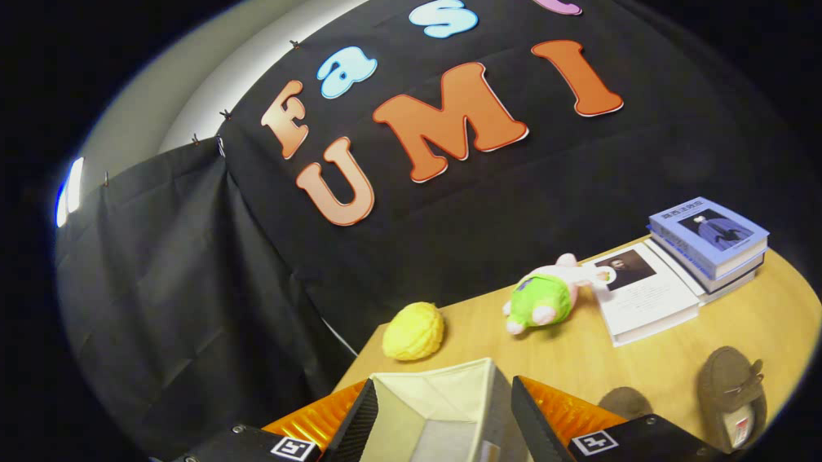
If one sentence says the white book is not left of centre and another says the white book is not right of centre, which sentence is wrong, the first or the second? the second
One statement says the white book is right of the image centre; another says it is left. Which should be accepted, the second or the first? the first
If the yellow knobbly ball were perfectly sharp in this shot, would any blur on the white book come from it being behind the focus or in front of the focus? in front of the focus
